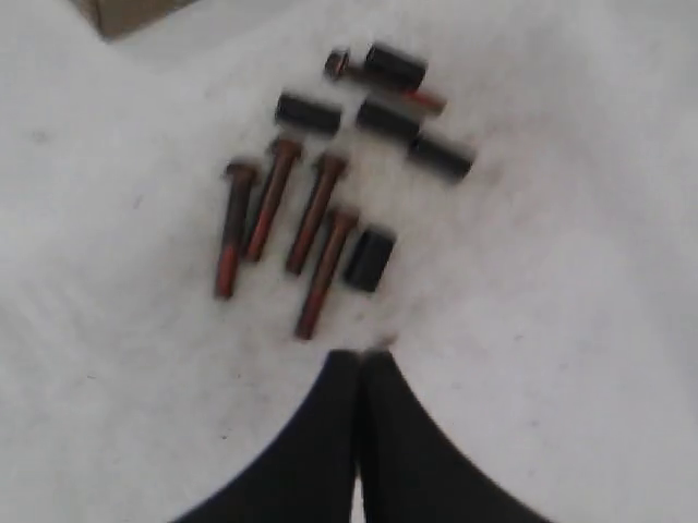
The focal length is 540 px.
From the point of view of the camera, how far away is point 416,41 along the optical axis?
0.301 meters

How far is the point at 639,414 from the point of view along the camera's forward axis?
0.300 meters

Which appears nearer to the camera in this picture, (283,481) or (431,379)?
(283,481)

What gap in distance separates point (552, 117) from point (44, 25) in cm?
26.8

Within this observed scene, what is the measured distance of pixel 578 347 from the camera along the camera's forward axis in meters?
0.297

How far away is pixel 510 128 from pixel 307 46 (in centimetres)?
12.2

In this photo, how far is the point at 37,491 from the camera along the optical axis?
0.747 ft

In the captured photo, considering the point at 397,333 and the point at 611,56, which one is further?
the point at 611,56

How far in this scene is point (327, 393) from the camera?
0.094 meters

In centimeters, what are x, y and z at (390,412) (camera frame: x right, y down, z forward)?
(0.7, 2.9, 8.9)

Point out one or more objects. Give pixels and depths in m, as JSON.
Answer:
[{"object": "bolts", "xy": [316, 210], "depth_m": 0.263}]

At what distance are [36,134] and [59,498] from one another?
158 millimetres

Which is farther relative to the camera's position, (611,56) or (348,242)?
(611,56)

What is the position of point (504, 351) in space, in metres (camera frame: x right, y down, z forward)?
(0.082, 0.060, 0.286)

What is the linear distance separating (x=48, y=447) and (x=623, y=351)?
29.0 cm

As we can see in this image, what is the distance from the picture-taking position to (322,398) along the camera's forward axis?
93mm

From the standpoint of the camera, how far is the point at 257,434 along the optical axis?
0.251 m

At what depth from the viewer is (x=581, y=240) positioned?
0.307 metres
